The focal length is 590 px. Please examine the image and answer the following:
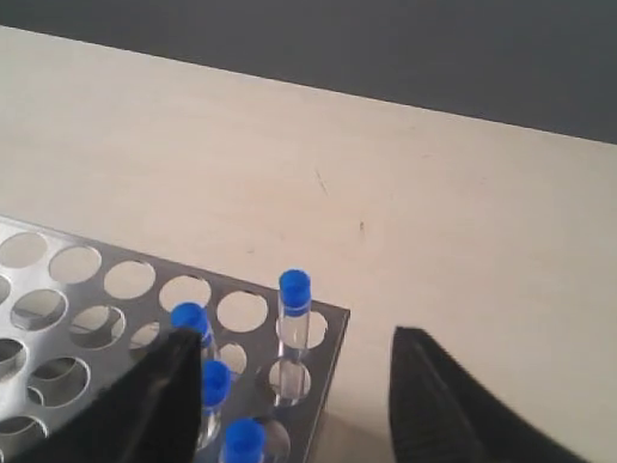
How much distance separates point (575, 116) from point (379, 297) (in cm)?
37.4

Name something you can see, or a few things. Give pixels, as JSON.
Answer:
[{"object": "outermost tube", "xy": [297, 292]}]

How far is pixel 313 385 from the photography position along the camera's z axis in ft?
0.734

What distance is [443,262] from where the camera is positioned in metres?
0.407

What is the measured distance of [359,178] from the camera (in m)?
0.467

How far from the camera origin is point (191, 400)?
110mm

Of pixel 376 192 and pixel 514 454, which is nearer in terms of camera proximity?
pixel 514 454

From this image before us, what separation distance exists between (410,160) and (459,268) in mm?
121

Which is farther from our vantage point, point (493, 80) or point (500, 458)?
point (493, 80)

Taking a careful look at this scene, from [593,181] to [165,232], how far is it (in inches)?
13.61

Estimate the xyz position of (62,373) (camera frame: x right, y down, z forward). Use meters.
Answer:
(-0.093, 0.054, 0.226)

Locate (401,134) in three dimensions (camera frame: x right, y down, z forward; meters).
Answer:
(0.082, -0.085, 0.518)

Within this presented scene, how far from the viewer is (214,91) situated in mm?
543

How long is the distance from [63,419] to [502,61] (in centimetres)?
54.4

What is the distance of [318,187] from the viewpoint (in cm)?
45.5

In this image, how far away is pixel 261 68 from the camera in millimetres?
695

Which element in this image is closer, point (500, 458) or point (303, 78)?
point (500, 458)

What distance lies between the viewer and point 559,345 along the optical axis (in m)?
0.364
